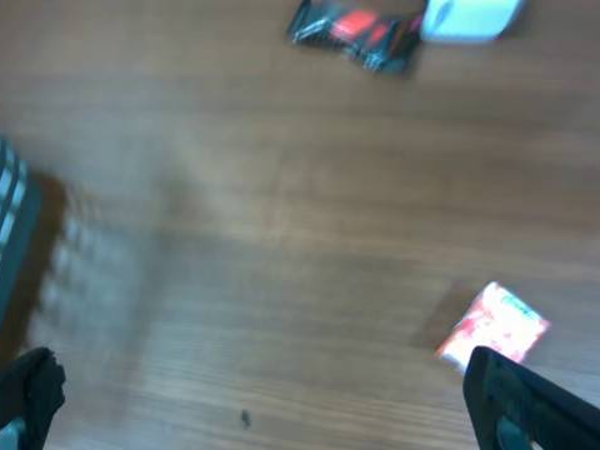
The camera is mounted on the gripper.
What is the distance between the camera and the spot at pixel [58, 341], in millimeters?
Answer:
Approximately 355 millimeters
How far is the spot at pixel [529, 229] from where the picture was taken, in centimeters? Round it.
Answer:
Approximately 40 centimeters
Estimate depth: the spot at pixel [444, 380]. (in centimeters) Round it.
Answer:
Approximately 36 centimeters
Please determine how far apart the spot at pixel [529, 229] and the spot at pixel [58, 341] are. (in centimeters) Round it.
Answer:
Approximately 46 centimeters
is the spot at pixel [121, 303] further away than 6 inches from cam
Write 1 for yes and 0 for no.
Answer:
1
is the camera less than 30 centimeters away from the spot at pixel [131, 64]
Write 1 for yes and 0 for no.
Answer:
0
